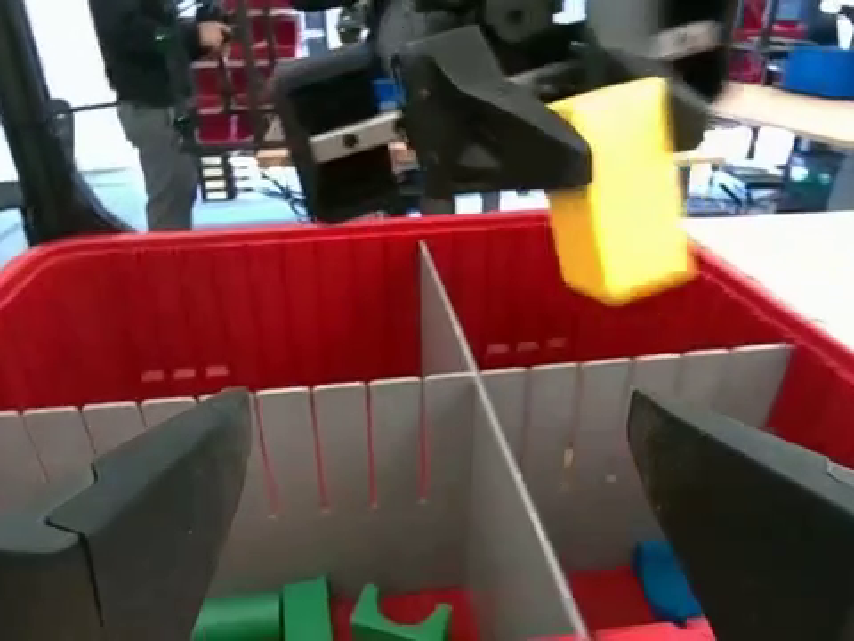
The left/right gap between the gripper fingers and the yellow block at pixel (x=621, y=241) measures 5.9 cm right.
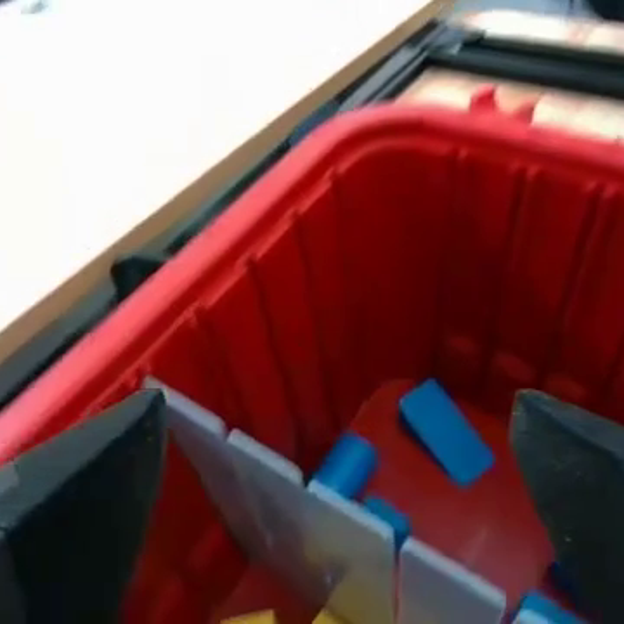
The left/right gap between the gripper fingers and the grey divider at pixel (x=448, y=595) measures 3.5 cm right.
